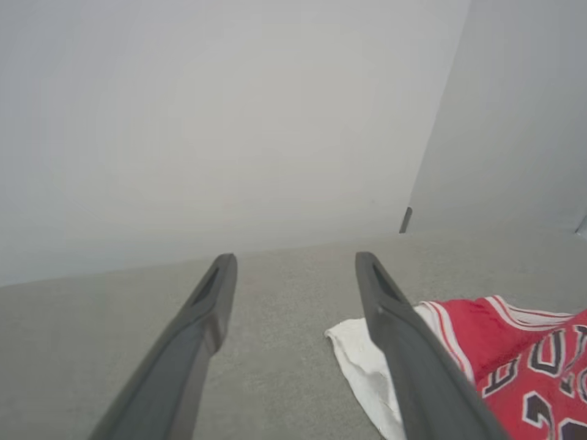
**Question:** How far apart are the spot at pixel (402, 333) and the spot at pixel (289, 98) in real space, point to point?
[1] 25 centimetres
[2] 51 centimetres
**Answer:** [2]

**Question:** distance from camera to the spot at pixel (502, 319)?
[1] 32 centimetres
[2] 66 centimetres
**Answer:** [1]

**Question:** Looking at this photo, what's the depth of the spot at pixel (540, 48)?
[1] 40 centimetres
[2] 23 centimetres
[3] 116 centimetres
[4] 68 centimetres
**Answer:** [4]

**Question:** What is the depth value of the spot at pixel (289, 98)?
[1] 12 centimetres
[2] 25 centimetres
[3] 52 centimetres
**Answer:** [3]

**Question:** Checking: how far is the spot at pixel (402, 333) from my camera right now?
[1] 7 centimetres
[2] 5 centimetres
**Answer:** [1]

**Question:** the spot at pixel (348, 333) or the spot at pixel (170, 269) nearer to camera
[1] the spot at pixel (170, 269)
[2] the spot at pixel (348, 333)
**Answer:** [2]

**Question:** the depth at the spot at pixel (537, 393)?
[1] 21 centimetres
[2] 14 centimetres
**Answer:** [1]

